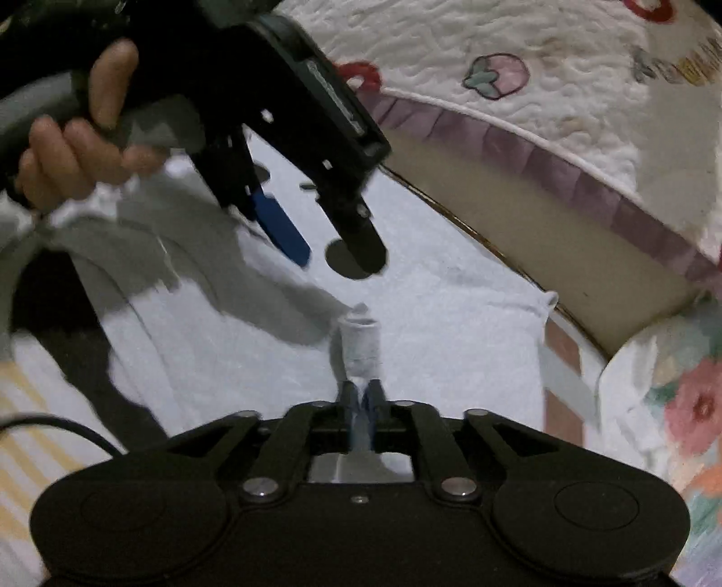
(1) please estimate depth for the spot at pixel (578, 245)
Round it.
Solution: 35 cm.
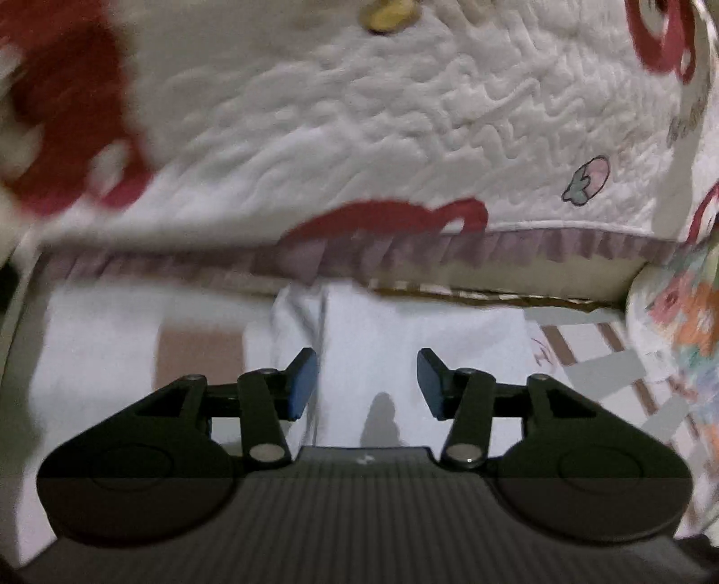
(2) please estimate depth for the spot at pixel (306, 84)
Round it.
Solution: 20 cm.
